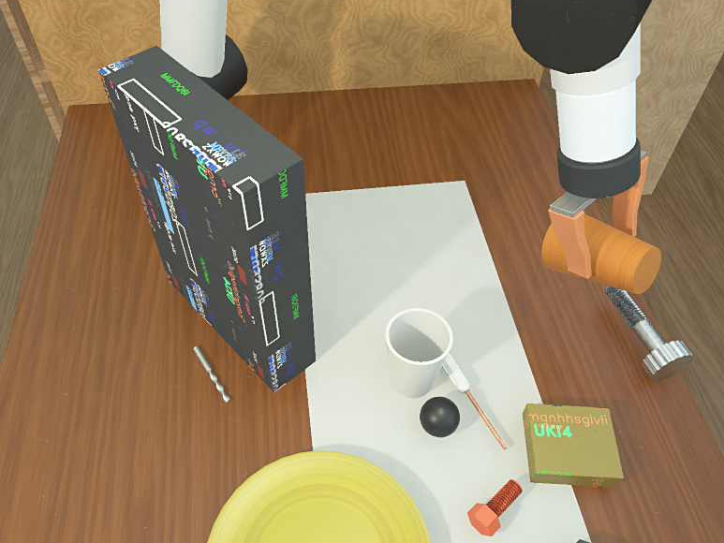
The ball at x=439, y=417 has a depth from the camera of 24.6 in.
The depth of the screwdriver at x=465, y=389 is 26.5 in.
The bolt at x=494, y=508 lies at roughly 23.2 in from the camera.
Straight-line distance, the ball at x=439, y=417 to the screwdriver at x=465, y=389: 2.4 in.
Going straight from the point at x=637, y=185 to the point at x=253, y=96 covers 24.0 in.
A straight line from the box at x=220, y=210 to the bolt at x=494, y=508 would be 14.1 in long.
